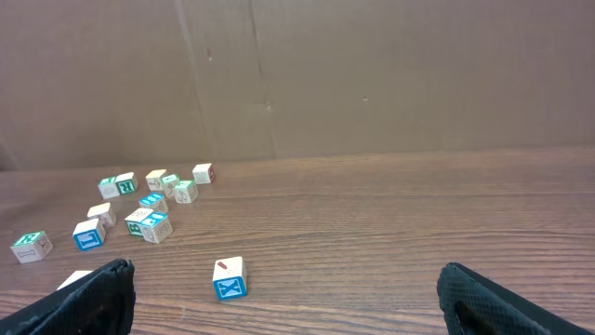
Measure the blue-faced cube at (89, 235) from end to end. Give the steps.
Real size ≈ 4.0 cm
Opposite edges: (85, 222), (93, 247)
Apparent size = √((93 − 85)² + (247 − 222)²) = 26 px
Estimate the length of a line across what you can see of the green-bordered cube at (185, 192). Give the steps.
Real size ≈ 4.1 cm
Opposite edges: (185, 180), (185, 203)
Apparent size = 203 − 180 = 23 px
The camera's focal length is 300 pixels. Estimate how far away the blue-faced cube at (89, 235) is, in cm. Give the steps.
Distance = focal length × real size ÷ apparent size = 300 × 4.0 ÷ 26 = 46.2 cm
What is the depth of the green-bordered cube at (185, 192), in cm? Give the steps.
Distance = focal length × real size ÷ apparent size = 300 × 4.1 ÷ 23 = 53.5 cm
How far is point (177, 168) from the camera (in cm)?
67.8
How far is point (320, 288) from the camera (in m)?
0.323
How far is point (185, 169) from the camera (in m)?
0.665
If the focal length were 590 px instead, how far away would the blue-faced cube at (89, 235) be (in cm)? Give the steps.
Distance = focal length × real size ÷ apparent size = 590 × 4.0 ÷ 26 = 90.8 cm
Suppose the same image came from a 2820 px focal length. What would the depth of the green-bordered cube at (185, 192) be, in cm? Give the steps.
Distance = focal length × real size ÷ apparent size = 2820 × 4.1 ÷ 23 = 502.7 cm
